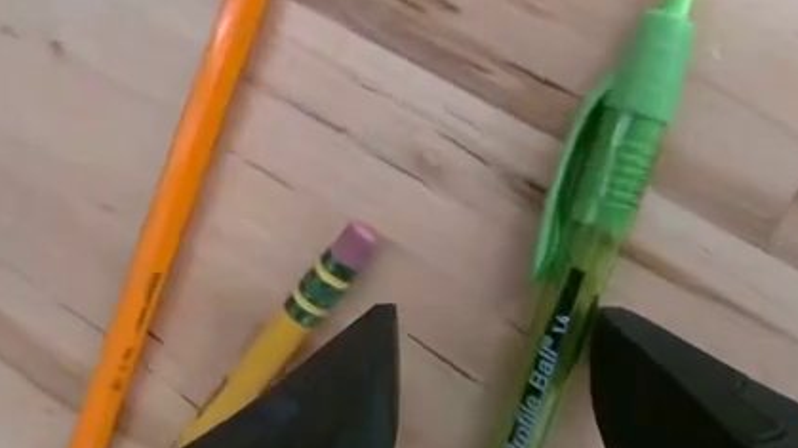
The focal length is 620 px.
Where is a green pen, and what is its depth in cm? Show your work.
Position in the image: (585, 260)
Endpoints: (537, 236), (614, 264)
Apparent size = √((614 − 537)² + (264 − 236)²) = 82 px
True size ≈ 1.1 cm
Depth = focal length × true size / apparent size = 620 × 1.1 / 82 = 8.3 cm
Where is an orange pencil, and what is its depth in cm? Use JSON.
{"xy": [197, 145], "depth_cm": 9.1}
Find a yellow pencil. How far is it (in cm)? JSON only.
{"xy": [292, 325], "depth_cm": 9.2}
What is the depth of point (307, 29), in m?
0.09
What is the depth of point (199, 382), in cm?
9.8
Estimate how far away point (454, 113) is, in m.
0.09
